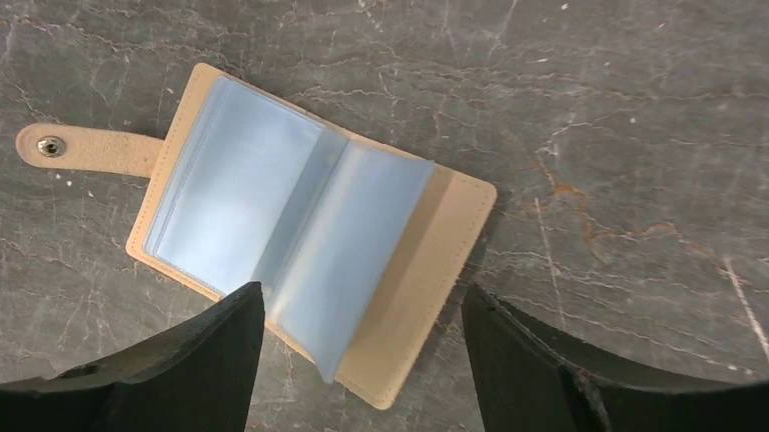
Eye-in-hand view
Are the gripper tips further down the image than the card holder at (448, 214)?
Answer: Yes.
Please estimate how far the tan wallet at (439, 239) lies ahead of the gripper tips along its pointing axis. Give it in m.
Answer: Still 0.033 m.
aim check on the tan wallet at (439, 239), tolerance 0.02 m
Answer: no
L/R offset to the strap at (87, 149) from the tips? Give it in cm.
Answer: 12.2 cm to the left, more or less.
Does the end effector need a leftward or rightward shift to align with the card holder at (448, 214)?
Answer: Going by the photo, right.
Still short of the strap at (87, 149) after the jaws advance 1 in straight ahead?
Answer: yes
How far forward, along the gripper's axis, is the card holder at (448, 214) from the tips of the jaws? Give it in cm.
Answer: It's 4.1 cm.
